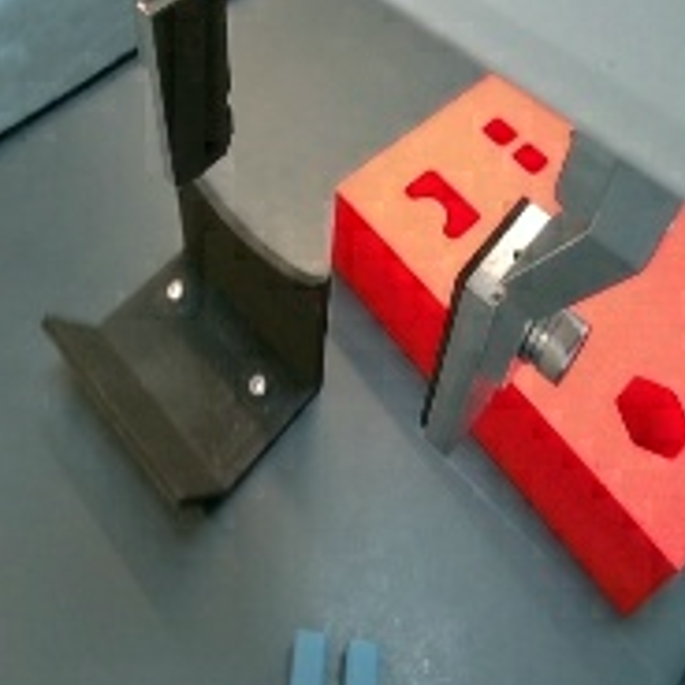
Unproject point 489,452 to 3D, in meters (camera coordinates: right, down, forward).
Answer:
(0.083, 0.047, 0.337)

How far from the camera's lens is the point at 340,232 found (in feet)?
1.22

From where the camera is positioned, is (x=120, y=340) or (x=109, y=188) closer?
(x=120, y=340)

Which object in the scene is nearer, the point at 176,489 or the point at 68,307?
the point at 176,489

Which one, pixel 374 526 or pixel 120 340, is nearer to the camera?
pixel 374 526

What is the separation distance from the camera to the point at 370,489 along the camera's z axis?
32.1 cm

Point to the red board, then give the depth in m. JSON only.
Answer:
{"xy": [612, 325], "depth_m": 0.324}

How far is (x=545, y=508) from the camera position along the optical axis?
317mm

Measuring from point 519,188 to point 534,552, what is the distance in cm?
16.4

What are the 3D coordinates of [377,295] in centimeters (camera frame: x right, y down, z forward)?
(2.1, -2.1, 36.6)

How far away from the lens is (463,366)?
123 mm

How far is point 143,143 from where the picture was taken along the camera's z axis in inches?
17.17

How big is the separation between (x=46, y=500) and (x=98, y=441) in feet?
0.12

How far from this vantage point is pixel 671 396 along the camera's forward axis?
30.7cm

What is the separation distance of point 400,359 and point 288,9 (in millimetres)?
301

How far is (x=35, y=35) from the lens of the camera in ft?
1.43

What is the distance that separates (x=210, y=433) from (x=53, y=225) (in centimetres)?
17.7

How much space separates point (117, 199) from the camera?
40.7 centimetres

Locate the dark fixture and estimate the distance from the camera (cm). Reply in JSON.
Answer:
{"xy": [191, 370], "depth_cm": 33.7}
